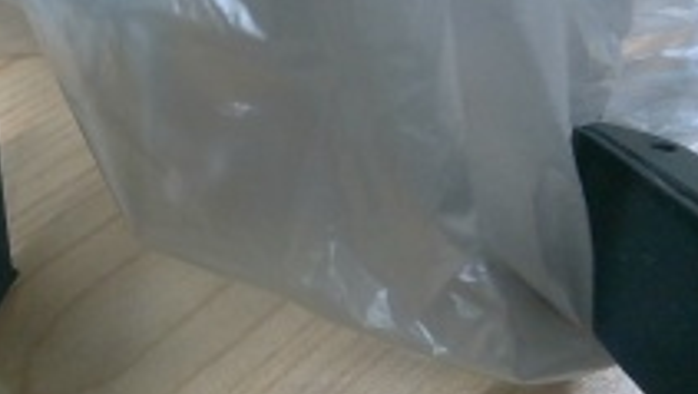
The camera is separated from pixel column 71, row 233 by 10.1 cm.
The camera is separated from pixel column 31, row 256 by 10.6 cm.
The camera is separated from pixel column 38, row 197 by 10.3 cm.
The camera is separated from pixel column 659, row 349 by 9.1 cm.
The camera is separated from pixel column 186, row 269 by 10.3 cm.
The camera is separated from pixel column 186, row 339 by 11.3 cm.
